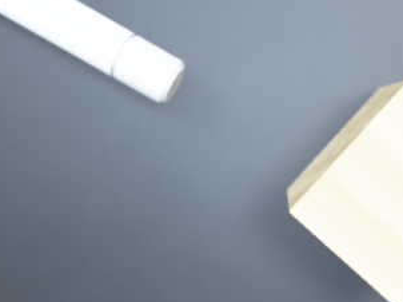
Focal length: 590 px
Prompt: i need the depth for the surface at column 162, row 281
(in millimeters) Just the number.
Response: 142

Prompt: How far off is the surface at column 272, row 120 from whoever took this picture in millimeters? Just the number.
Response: 136

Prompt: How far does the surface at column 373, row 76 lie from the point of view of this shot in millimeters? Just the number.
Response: 132

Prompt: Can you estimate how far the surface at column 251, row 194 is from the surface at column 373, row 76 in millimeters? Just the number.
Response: 40

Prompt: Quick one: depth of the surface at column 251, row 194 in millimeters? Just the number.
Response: 138

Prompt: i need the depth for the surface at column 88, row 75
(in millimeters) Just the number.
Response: 141

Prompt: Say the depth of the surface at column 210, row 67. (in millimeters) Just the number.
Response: 137

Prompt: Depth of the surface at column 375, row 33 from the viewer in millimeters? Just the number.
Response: 132

